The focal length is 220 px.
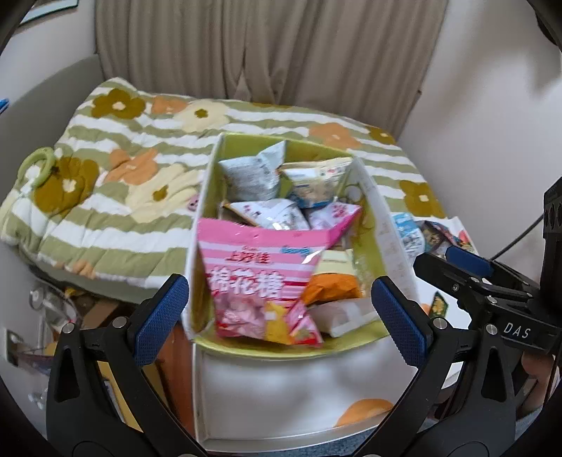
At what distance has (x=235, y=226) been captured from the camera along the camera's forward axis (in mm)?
190

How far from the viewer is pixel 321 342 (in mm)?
171

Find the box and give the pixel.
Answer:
(211, 218)

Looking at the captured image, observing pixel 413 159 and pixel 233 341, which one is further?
pixel 413 159

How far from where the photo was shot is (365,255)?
32.5 cm

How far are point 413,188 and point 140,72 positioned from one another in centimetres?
164.3

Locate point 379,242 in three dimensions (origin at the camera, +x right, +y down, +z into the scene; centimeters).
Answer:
(14.7, 3.6, 30.1)

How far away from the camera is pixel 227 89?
1.081m

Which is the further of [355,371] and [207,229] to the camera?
[355,371]

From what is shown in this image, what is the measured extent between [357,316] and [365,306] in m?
0.019

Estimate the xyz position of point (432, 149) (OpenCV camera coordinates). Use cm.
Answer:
(92.4, -42.1, 104.6)

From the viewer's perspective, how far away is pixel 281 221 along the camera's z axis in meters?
0.286

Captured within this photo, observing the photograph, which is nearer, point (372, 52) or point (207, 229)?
point (207, 229)

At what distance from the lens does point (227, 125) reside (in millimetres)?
929

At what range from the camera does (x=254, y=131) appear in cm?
94.2

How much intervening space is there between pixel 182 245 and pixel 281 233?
15.63 inches

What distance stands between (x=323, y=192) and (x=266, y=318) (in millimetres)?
224

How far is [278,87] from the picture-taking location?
1112mm
